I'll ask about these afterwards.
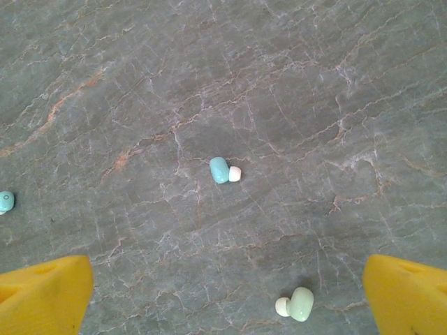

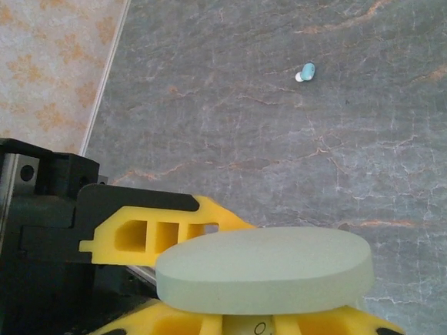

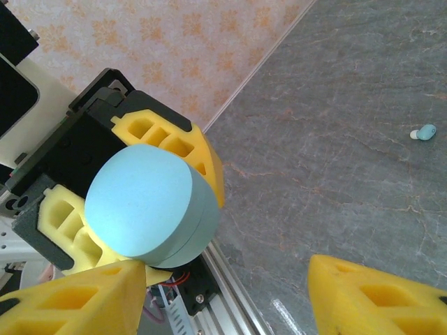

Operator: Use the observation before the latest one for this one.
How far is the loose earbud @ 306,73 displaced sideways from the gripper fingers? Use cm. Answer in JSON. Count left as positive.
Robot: {"left_cm": -7.2}
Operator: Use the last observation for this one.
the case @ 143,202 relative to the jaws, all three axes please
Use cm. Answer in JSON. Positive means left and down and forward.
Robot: {"left_cm": 2.9, "down_cm": -2.0, "forward_cm": 1.0}
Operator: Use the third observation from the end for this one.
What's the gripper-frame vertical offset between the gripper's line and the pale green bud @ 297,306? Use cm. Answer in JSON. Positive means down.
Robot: {"down_cm": 9.3}
